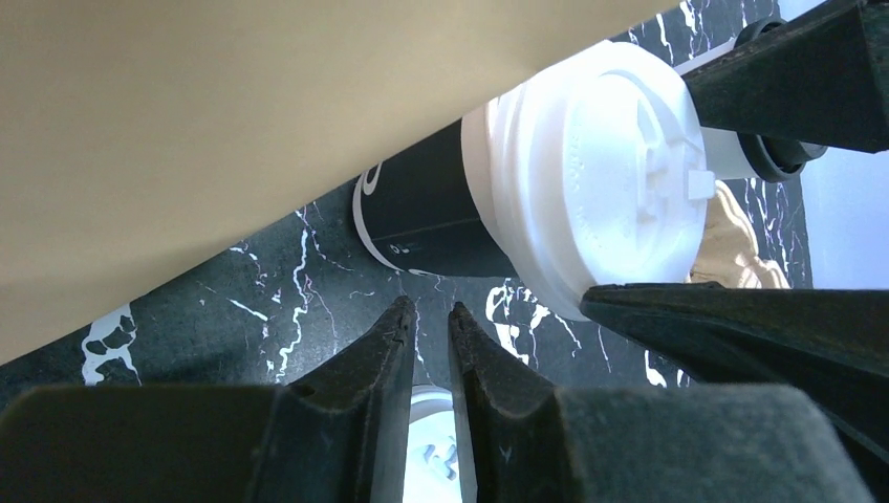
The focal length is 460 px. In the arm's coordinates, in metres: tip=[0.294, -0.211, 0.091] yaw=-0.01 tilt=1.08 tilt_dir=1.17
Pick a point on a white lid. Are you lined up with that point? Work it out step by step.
White lid: pixel (603, 183)
Going straight down, the gripper lands at: (334, 303)
Error right in the picture ~ 0.025 m
Error up in the picture ~ 0.036 m
Picture right, in the arm's axes = (cos(yaw), sin(yaw)) = (cos(-0.01), sin(-0.01)) = (1.000, -0.010)
Picture up, in the arm's axes = (-sin(yaw), cos(yaw)) = (0.010, 1.000)
Move = error right * picture right + error up * picture up = 0.025 * (1.000, -0.010) + 0.036 * (0.010, 1.000) = (0.025, 0.036) m
Target = tip + move = (0.294, -0.211) + (0.025, 0.036) = (0.319, -0.175) m
Distance to move = sqrt(0.025**2 + 0.036**2) = 0.044 m
Lined up (within 0.02 m)? 0.044 >= 0.02, so no
